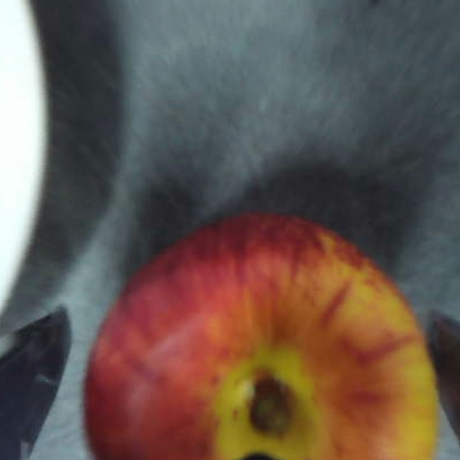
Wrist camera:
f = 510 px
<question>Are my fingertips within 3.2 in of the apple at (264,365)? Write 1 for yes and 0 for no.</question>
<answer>1</answer>
